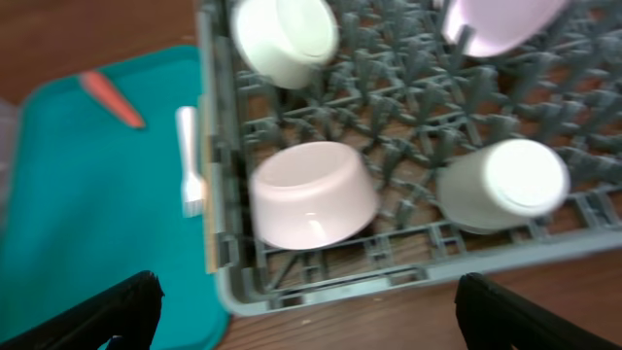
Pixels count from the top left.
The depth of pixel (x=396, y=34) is 402mm.
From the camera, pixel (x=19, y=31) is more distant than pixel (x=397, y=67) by 188mm.
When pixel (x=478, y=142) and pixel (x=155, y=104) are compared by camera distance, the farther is pixel (x=155, y=104).
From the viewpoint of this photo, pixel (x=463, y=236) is 323mm away.
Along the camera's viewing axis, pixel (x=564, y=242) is 224mm out.
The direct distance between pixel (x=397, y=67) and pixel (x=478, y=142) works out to 131mm.
